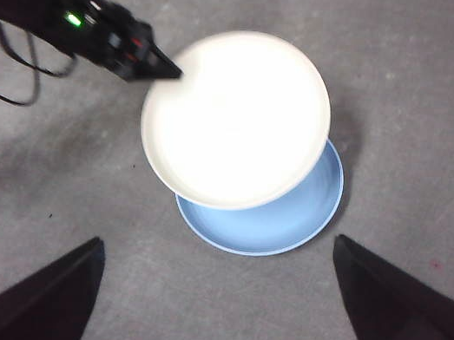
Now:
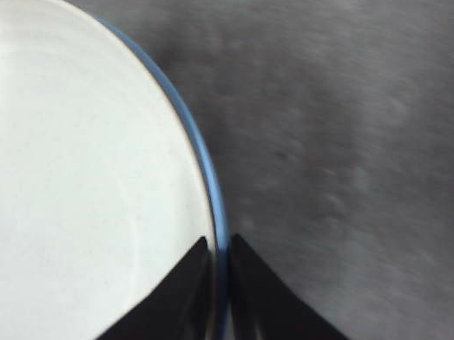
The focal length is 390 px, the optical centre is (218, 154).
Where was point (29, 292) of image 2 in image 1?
[197, 151]
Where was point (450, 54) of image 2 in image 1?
[367, 129]
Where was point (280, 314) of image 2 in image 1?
on the gripper
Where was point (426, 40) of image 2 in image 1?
[359, 121]
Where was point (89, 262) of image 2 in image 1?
[224, 145]
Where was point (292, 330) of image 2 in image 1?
on the gripper
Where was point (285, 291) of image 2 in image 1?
on the gripper
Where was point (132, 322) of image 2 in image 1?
on the gripper
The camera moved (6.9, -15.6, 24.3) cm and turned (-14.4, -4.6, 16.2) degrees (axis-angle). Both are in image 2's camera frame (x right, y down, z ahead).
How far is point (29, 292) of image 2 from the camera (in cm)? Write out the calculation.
Same point in image 1: (197, 151)
Lens distortion: small
With the camera's turn undone = (197, 151) rotated by (14.4, 4.6, -16.2) degrees = (214, 54)
Parallax in y = 54 − 292 = -238 px
Pixels from centre = 54 − 154 = -100 px
Depth = (focal length × move down − pixels from centre × move ahead) ÷ parallax = (390 × (-15.6) − (-100) × 24.3) ÷ (-238) = (-6084 − (-2430)) ÷ (-238) = -3654 ÷ (-238) = 15.4 cm
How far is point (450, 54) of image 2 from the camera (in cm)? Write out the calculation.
Same point in image 1: (367, 129)
Lens distortion: small
With the camera's turn undone = (367, 129) rotated by (14.4, 4.6, -16.2) degrees = (386, -25)
Parallax in y = -25 − 54 = -79 px
Pixels from centre = -25 − 154 = -179 px
Depth = (focal length × move down − pixels from centre × move ahead) ÷ parallax = (390 × (-15.6) − (-179) × 24.3) ÷ (-79) = (-6084 − (-4349.7)) ÷ (-79) = -1734.3 ÷ (-79) = 22.0 cm
